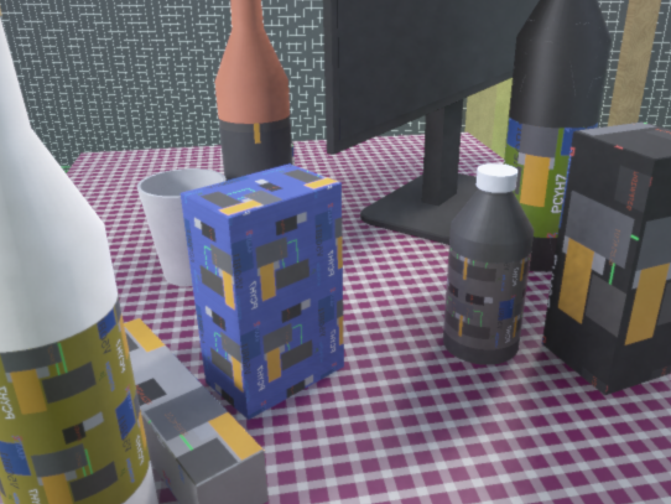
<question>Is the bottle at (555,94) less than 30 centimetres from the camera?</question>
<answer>no</answer>
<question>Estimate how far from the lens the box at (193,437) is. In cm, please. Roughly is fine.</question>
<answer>approx. 38 centimetres</answer>
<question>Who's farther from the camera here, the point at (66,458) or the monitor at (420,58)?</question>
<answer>the monitor at (420,58)</answer>
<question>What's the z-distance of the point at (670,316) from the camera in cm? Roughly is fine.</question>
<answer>approx. 46 centimetres</answer>
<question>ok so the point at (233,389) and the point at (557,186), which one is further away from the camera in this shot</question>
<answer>the point at (557,186)</answer>
